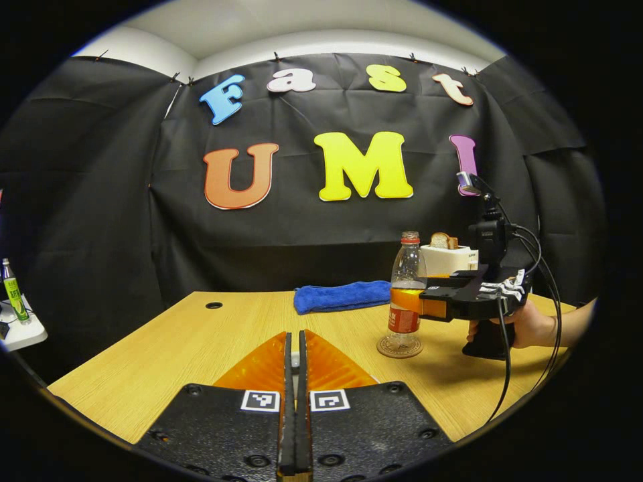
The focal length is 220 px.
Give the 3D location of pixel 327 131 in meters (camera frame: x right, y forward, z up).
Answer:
(0.033, 0.674, 0.450)

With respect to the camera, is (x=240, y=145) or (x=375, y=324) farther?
(x=240, y=145)

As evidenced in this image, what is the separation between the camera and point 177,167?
2.070 ft

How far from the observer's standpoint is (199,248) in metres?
0.645

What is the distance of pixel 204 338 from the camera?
33.5 cm

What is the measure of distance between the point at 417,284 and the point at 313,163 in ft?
1.860

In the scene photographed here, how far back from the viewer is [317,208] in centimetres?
67.5

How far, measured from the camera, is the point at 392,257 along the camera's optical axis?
70.4 cm

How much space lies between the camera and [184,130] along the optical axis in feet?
2.122

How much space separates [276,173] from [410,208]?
1.584 ft

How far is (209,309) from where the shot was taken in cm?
48.0

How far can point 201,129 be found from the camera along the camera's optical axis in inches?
26.40

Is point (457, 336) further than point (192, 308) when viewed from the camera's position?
No

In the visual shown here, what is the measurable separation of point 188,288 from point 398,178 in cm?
88.7

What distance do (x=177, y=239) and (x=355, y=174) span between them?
691 millimetres

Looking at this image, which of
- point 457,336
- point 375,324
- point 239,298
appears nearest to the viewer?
point 457,336

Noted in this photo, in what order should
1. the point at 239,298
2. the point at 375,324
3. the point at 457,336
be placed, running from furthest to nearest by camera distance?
the point at 239,298 → the point at 375,324 → the point at 457,336

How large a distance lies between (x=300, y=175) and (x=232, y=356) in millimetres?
620

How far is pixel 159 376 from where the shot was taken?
181 millimetres

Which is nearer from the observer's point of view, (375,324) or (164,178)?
(375,324)

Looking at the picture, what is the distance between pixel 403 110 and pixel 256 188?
28.15 inches

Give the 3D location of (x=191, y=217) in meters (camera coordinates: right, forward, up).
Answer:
(-0.449, 0.636, 0.094)

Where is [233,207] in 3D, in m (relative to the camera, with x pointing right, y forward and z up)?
(-0.291, 0.653, 0.130)
